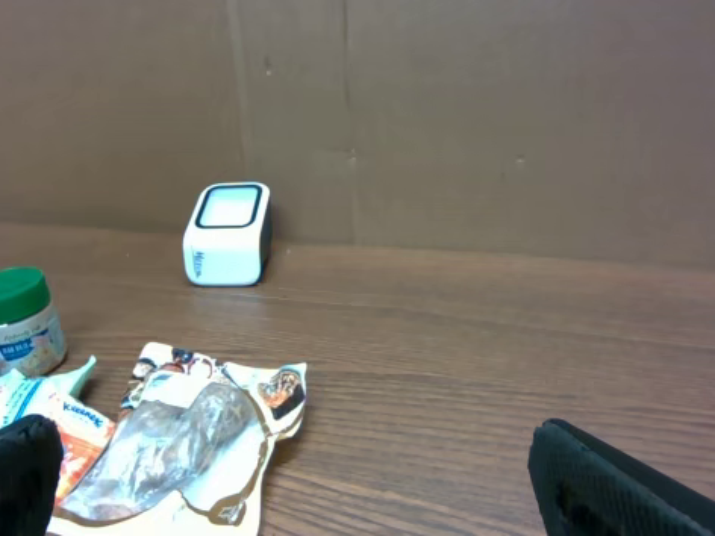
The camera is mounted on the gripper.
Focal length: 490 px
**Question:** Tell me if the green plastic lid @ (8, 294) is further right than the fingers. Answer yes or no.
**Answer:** no

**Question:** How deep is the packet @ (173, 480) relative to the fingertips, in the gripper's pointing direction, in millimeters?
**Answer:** 143 millimeters

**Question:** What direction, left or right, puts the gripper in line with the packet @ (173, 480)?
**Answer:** left

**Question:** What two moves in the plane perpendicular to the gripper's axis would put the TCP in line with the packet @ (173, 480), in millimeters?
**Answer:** 77 millimeters left, 174 millimeters down

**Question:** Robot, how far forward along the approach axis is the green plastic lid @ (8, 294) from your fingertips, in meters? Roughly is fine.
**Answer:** 0.28 meters

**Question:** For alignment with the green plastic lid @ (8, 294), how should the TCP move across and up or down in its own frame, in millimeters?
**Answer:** 241 millimeters left, 120 millimeters down

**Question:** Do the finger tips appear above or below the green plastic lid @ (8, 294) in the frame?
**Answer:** below

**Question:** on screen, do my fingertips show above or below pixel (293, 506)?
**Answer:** above

